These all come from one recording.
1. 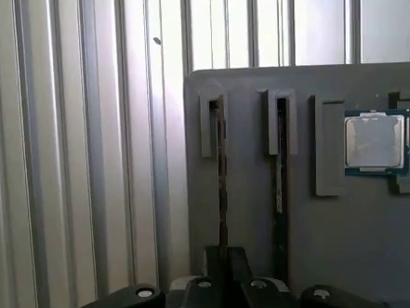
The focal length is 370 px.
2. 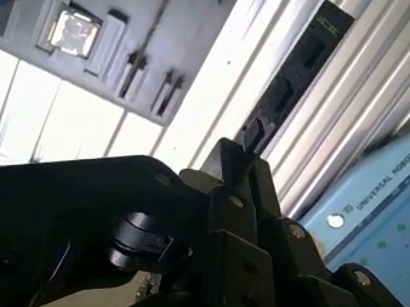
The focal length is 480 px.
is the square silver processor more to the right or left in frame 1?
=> Right.
